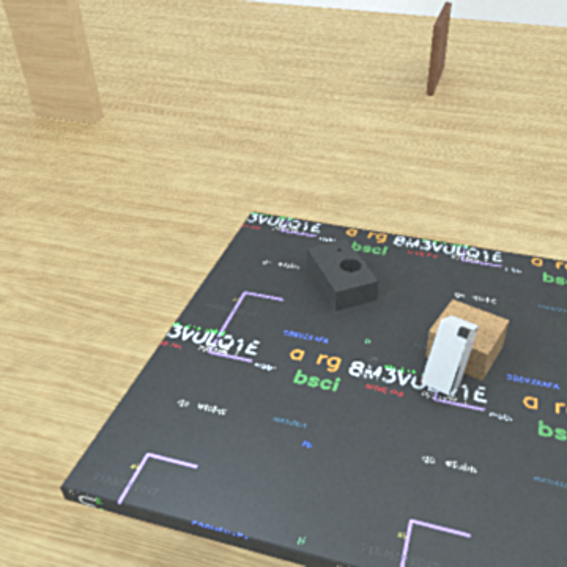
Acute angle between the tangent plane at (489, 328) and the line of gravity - 90°
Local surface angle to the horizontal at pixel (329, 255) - 1°
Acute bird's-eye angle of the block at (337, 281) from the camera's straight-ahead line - 18°
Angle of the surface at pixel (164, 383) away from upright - 90°
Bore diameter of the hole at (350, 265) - 4 cm
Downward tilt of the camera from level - 38°
